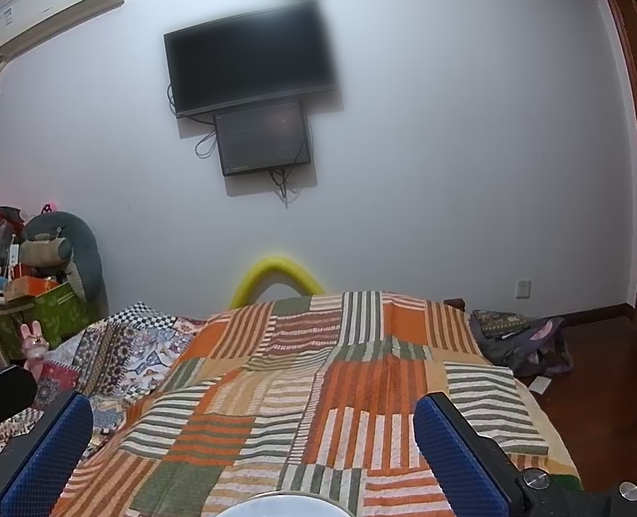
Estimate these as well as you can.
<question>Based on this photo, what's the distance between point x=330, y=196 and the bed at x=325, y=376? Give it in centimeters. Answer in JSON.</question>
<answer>{"estimate_cm": 122}</answer>
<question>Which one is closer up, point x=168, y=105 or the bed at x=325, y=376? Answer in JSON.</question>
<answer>{"estimate": "bed at x=325, y=376"}</answer>
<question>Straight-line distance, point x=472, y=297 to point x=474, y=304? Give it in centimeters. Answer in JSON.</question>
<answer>{"estimate_cm": 4}</answer>
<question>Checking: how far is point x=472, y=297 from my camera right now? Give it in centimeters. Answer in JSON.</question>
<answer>{"estimate_cm": 186}</answer>
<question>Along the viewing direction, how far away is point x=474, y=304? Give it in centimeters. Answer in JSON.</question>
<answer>{"estimate_cm": 187}</answer>
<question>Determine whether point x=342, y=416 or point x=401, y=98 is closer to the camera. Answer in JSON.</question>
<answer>{"estimate": "point x=342, y=416"}</answer>
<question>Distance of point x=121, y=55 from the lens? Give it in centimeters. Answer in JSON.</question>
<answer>{"estimate_cm": 160}</answer>
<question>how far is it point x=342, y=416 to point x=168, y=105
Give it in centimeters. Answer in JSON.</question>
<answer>{"estimate_cm": 167}</answer>
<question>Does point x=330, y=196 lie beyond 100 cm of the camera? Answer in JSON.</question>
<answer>{"estimate": true}</answer>
